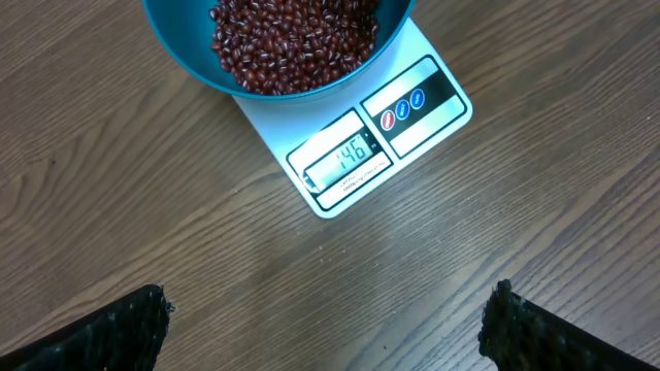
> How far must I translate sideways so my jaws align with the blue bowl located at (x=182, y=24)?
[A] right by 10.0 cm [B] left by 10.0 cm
[B] left by 10.0 cm
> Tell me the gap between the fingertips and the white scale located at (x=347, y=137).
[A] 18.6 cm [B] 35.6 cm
[A] 18.6 cm
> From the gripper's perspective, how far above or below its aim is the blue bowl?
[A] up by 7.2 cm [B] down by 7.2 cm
[A] up by 7.2 cm
